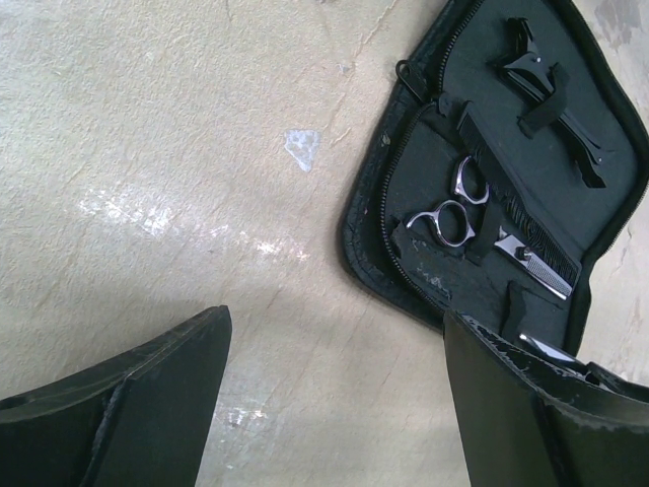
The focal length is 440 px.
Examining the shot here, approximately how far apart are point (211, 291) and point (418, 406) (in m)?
0.129

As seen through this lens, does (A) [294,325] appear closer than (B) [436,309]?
Yes

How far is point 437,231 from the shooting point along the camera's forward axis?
212 millimetres

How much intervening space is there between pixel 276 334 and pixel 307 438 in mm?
50

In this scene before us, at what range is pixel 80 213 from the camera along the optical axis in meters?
0.139

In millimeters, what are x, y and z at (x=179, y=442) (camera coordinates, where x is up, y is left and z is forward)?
(-49, 35, 108)

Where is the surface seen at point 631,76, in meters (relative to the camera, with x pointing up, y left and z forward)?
(0.147, -0.270, 0.361)

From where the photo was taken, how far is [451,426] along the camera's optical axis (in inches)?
9.51

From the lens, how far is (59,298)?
13.7 centimetres

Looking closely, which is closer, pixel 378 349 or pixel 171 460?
pixel 171 460

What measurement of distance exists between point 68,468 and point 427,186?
18.2cm

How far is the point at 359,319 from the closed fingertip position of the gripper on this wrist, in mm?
55

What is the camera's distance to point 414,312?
0.207 metres

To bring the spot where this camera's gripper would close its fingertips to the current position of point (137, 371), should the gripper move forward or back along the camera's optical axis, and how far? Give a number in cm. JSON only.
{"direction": "back", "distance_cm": 5.7}

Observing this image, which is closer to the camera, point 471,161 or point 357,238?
point 357,238

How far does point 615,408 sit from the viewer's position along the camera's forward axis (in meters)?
0.065

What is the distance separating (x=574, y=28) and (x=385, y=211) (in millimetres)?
161

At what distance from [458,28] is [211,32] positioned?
11.7cm

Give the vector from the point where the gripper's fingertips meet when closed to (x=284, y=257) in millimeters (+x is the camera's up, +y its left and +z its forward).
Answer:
(20, 20, 30)

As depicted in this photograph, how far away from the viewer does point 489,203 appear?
9.20 inches

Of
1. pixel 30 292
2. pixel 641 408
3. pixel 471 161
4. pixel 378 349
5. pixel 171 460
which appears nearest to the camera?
pixel 641 408

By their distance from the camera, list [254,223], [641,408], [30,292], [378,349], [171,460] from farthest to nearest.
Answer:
1. [378,349]
2. [254,223]
3. [30,292]
4. [171,460]
5. [641,408]

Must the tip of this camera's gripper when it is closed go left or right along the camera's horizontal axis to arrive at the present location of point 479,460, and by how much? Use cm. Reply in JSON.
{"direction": "right", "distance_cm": 3.4}

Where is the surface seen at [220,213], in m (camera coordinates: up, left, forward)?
(0.011, 0.038, 0.163)

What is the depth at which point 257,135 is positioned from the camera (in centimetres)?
17.0

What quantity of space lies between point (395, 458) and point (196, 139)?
6.98 inches

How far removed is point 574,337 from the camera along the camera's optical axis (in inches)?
11.35
